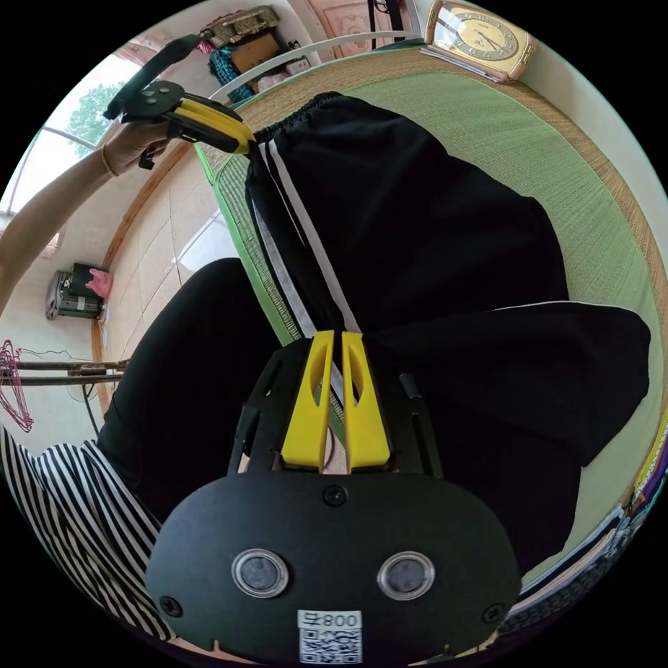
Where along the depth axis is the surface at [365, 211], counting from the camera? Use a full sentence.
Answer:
The z-distance from the camera to the surface at [365, 211] is 14.7 centimeters.
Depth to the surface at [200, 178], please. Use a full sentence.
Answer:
The surface at [200, 178] lies at roughly 96.1 centimeters from the camera.
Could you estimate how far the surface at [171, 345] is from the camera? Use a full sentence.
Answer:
The camera is separated from the surface at [171, 345] by 15.3 centimeters.
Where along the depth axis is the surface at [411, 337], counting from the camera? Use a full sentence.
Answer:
Measured from the camera, the surface at [411, 337] is 14.0 centimeters away.
